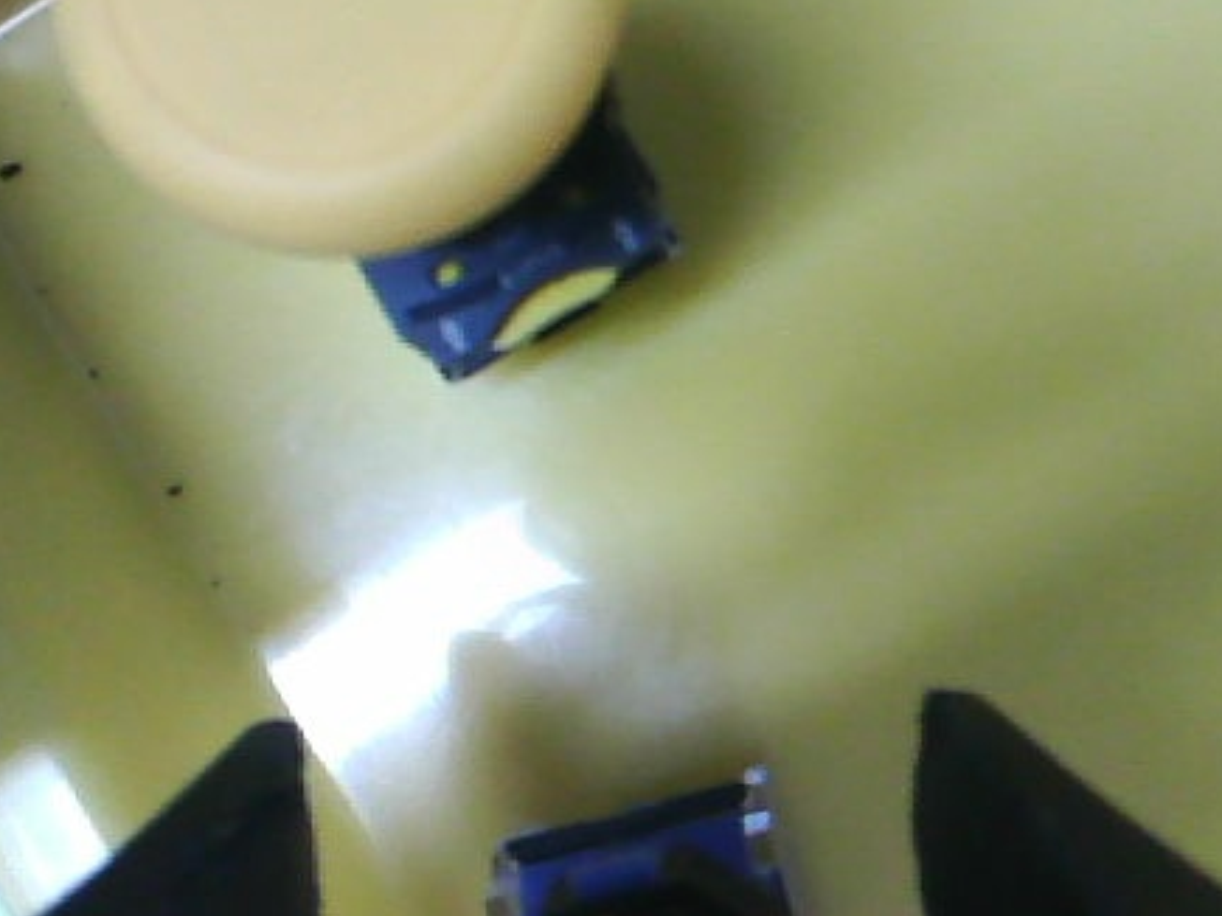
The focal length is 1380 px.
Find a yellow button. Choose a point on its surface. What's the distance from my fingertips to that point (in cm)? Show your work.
Where the fingertips would meet: pixel (636, 816), depth ≈ 11.7 cm
Yellow button: pixel (338, 7), depth ≈ 9.1 cm
Forward = object depth − fingertip depth = 9.1 − 11.7 = -2.6 cm
Right of the fingertips ≈ -2.0 cm
Down from the fingertips ≈ -6.0 cm
Total distance = √(forward² + right² + down²) = √((-2.6)² + (-2.0)² + (-6.0)²) = 6.8 cm
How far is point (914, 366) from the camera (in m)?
0.16
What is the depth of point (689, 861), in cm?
15.1
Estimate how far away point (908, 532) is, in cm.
16.2
